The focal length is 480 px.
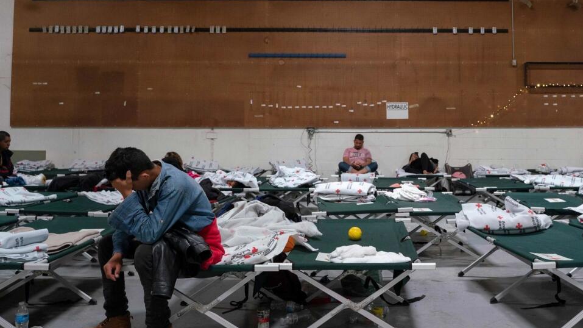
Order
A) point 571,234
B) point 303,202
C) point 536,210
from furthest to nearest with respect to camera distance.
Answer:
point 303,202 → point 536,210 → point 571,234

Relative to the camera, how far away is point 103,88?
28.4 ft

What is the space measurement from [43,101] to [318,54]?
16.2ft

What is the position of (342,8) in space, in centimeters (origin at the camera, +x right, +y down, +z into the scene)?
(91, -277, 852)

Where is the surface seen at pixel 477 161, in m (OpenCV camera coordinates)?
(3.28, -0.04, 8.32)

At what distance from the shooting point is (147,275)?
232 cm

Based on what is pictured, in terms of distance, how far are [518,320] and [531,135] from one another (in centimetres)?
648

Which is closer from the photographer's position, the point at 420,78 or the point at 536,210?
the point at 536,210

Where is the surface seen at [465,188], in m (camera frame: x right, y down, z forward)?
(2.67, 0.38, 7.27)

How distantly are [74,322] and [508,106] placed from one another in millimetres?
7686

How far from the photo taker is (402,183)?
17.7ft

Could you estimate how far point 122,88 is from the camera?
863 centimetres

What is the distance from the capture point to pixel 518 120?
8.27m

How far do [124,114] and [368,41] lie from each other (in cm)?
449

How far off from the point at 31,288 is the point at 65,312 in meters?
0.64

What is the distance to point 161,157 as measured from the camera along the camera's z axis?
8301 mm

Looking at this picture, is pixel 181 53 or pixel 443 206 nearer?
pixel 443 206

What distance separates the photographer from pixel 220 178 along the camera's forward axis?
568cm

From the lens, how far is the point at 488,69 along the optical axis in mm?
8315

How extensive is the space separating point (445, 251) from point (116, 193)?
126 inches

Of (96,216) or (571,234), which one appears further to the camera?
(96,216)

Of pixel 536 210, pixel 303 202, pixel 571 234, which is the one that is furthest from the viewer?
pixel 303 202

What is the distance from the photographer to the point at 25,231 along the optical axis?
2665mm
